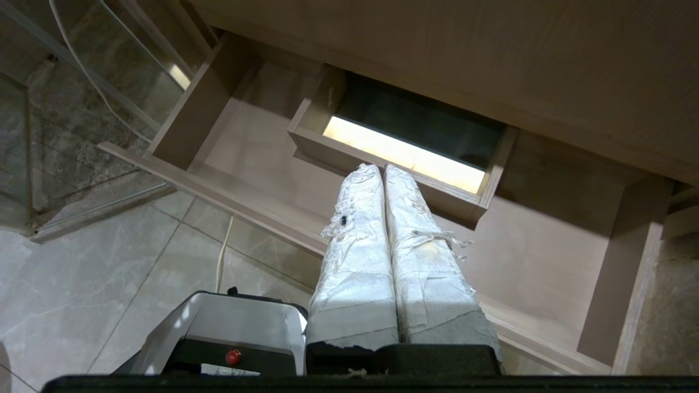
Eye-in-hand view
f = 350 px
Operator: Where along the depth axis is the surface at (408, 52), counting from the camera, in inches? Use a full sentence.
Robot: The surface at (408, 52) sits 21.8in from the camera.
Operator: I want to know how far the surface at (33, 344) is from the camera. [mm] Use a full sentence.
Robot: From where the picture was taken, the surface at (33, 344) is about 1007mm away.
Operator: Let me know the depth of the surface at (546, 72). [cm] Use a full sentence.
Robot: Relative to the camera, the surface at (546, 72) sits at a depth of 46.8cm.
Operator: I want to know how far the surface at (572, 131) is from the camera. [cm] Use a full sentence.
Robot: The distance between the lens and the surface at (572, 131) is 55.6cm.
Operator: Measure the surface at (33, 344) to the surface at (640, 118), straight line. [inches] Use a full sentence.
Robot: The surface at (33, 344) and the surface at (640, 118) are 59.2in apart.
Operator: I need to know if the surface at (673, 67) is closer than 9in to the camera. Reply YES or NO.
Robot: NO
